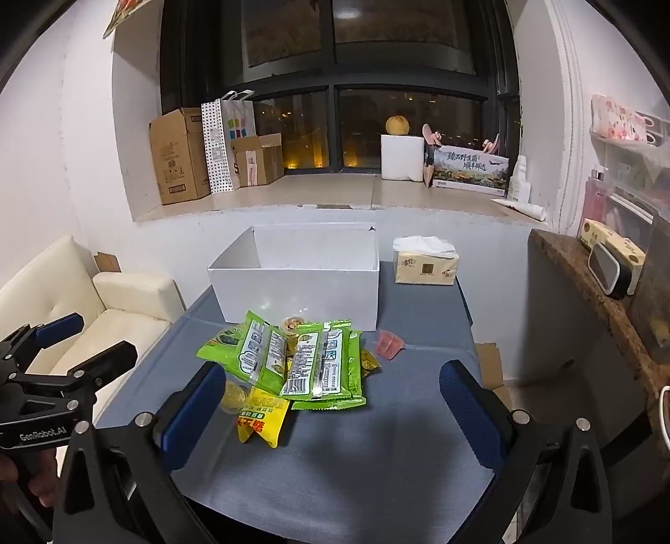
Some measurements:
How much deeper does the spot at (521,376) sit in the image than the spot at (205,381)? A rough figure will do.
76 centimetres
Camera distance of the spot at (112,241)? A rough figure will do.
86 centimetres
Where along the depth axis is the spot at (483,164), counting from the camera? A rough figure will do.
72 centimetres
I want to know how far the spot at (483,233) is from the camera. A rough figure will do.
59 centimetres
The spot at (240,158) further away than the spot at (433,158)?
Yes
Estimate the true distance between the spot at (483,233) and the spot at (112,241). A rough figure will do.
145 centimetres
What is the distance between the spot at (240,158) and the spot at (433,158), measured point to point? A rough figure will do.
73 centimetres
